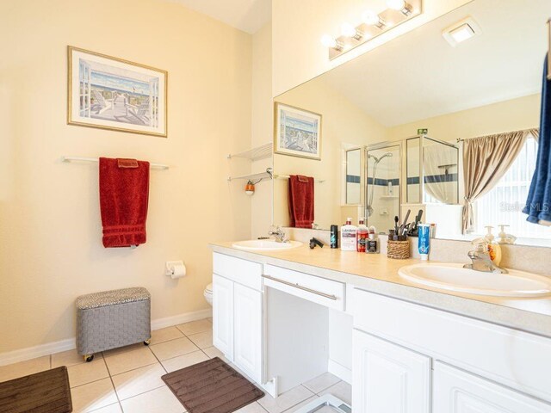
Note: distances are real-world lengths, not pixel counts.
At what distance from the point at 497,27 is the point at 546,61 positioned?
268 millimetres

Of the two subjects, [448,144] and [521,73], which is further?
[448,144]

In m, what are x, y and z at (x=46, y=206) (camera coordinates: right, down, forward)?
(-1.70, 0.00, 2.17)

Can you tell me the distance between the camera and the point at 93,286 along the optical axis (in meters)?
2.35

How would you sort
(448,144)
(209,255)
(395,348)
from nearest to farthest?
1. (395,348)
2. (448,144)
3. (209,255)

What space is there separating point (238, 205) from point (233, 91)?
120 centimetres

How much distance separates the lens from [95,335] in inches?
82.0

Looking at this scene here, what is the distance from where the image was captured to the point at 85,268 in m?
2.32

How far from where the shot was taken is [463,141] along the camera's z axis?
1.34 metres

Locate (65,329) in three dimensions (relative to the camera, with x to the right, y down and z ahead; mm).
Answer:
(-1606, 946, 2244)

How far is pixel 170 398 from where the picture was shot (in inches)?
65.2

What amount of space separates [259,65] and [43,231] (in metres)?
2.45

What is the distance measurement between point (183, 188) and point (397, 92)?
6.49 feet

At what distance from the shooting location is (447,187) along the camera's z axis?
4.56 ft

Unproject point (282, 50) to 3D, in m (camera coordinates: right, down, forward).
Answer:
(0.06, -1.29, 2.42)

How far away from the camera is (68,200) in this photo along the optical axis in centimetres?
225

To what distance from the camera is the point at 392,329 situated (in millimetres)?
1004

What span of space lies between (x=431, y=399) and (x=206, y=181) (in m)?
2.47

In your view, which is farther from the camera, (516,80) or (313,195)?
(313,195)

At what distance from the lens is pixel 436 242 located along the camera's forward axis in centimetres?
144

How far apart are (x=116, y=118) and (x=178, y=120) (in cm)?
52

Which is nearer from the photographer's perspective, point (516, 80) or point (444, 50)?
point (516, 80)

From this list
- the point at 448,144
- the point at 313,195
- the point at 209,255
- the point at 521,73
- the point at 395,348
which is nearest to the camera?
the point at 395,348
